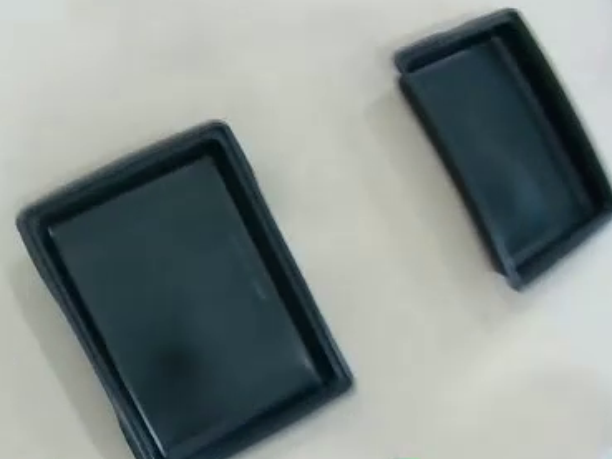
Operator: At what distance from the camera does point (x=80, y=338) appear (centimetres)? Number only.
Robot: 31.3
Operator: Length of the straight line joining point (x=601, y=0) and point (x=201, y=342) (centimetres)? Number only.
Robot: 50.5
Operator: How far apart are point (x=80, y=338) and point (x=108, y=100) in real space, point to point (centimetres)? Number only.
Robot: 15.7
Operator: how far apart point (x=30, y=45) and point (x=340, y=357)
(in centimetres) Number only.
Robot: 28.8
